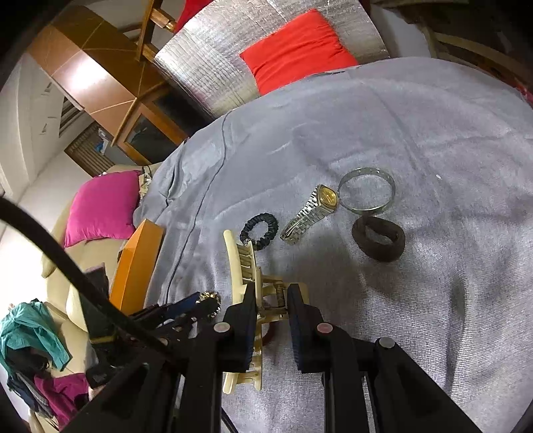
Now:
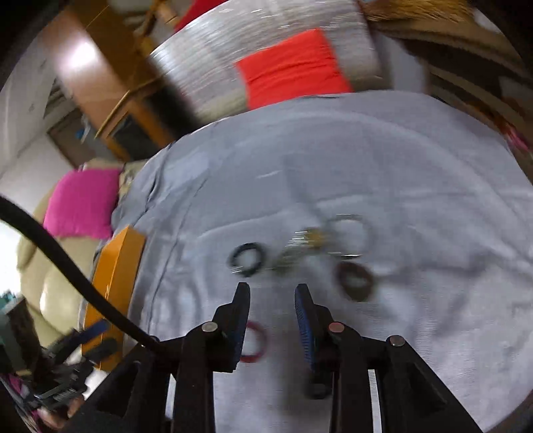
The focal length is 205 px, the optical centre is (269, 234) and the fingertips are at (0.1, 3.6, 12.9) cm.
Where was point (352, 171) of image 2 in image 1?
[364, 129]
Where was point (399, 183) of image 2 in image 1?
[416, 133]
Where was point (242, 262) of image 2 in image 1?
[254, 236]
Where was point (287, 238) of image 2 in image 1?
[300, 204]
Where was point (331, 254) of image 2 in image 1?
[348, 212]
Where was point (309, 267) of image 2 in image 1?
[324, 230]
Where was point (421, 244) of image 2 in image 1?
[451, 192]
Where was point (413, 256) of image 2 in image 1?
[443, 205]
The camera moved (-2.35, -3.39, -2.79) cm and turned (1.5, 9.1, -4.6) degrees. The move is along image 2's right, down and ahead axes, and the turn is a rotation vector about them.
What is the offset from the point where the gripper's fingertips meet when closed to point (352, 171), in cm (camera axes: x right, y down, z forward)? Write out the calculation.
Same point in image 1: (364, 129)
Lens distortion: too large to triangulate
Depth ≈ 29.4 cm
Right of the camera ≈ 13.1 cm
Down from the camera ≈ -9.9 cm
Offset = (right, down, depth) - fingertips = (13.1, -9.9, 29.4) - (0.1, 3.6, 12.9) = (13.0, -13.5, 16.5) cm
Between the fingers? no
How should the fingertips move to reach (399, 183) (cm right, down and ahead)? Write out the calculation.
Same point in image 1: (416, 133)
Lens distortion: too large to triangulate
Depth ≈ 24.4 cm
Right of the camera ≈ 18.6 cm
Down from the camera ≈ -7.3 cm
Offset = (right, down, depth) - fingertips = (18.6, -7.3, 24.4) - (0.1, 3.6, 12.9) = (18.5, -10.9, 11.5) cm
Between the fingers? no
